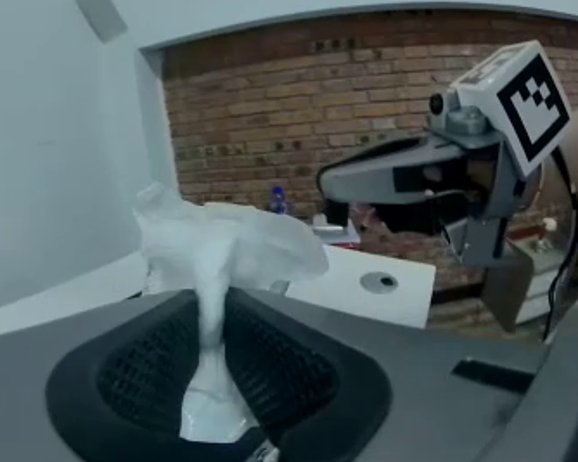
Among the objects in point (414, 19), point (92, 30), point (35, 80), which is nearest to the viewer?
point (35, 80)

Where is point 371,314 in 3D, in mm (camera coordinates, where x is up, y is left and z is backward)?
(-149, -147, -489)

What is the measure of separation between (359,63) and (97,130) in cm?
126.3

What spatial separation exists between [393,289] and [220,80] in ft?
3.746

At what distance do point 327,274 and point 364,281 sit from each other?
0.078 metres

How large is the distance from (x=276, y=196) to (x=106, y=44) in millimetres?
1102

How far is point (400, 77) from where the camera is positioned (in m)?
1.144

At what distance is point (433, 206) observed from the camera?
0.250 meters

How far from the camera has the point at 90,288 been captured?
20.03 inches

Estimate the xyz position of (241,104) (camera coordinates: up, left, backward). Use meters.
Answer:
(0.613, 0.212, -1.164)

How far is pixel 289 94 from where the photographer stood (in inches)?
45.48

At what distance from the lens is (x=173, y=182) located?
51.19 inches

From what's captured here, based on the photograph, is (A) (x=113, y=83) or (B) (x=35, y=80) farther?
(A) (x=113, y=83)

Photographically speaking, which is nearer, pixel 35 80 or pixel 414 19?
pixel 35 80

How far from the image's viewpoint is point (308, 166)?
1.314 metres

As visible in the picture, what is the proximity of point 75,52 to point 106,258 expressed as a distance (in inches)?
36.49

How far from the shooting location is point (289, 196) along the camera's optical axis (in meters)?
1.378

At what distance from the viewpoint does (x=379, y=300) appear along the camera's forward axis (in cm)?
52.0

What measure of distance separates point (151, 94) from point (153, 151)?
0.291 meters

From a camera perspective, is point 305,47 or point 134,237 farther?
point 134,237

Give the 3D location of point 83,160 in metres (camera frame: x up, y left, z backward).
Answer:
(0.253, 0.810, -0.806)

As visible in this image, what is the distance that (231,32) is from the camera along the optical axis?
938 mm

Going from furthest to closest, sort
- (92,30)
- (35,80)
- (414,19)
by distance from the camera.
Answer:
1. (414,19)
2. (92,30)
3. (35,80)
